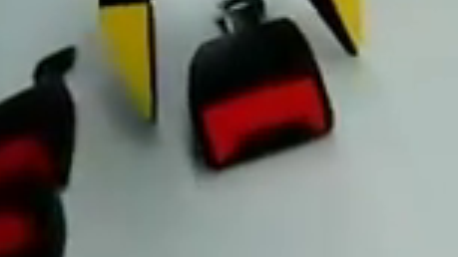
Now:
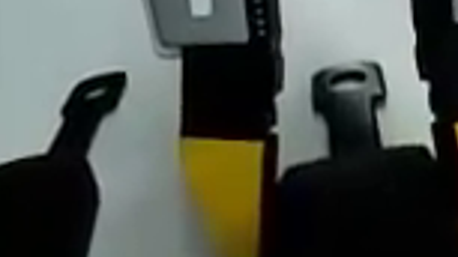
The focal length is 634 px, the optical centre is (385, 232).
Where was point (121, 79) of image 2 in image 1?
[71, 50]
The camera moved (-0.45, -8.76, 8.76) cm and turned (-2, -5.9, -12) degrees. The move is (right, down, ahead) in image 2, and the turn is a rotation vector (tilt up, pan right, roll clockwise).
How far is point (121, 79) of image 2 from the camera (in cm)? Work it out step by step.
Same point in image 1: (71, 50)
Lens distortion: too large to triangulate
Depth by eye ≈ 27.1 cm
